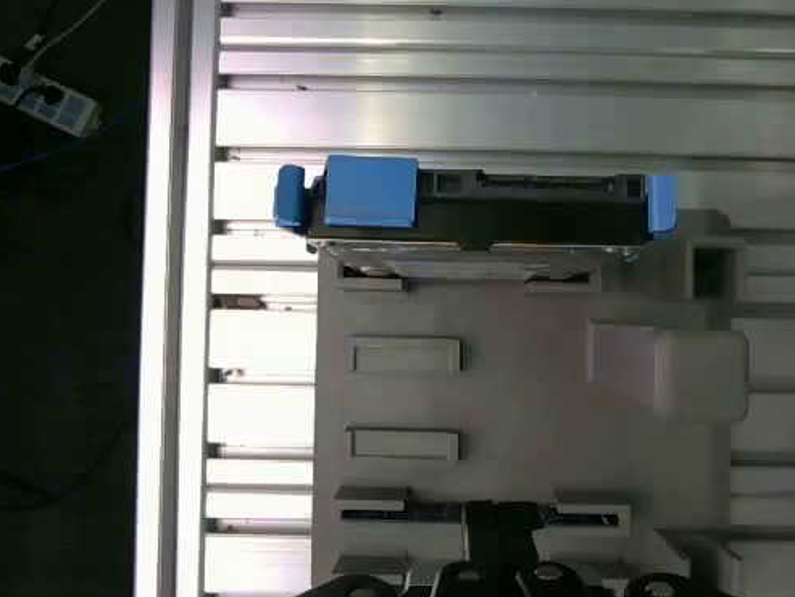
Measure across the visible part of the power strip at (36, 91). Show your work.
Physical span ≈ 7.4 cm
Edges: (26, 114), (44, 77)
Span in pixels = √((44 - 26)² + (114 - 77)²) = 41 px
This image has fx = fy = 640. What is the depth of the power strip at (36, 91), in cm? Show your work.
Distance = focal length · physical span / span in pixels = 640 · 7.4 / 41 = 115.5 cm
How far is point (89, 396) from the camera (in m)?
1.170
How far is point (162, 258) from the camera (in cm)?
34.3
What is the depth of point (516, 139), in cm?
34.7
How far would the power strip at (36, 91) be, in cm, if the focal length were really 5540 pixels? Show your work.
Distance = focal length · physical span / span in pixels = 5540 · 7.4 / 41 = 999.9 cm
